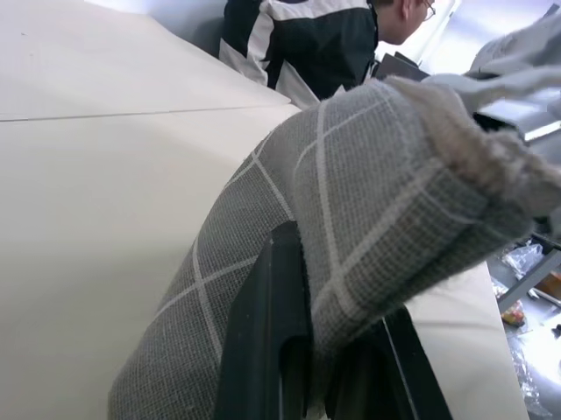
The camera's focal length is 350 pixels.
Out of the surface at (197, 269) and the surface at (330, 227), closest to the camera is the surface at (330, 227).
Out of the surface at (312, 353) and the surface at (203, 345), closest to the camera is the surface at (312, 353).
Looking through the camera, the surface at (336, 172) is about seven centimetres away.
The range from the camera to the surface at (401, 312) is six centimetres.
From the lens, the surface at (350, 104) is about eight centimetres away.
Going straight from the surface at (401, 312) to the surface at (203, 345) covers five centimetres.
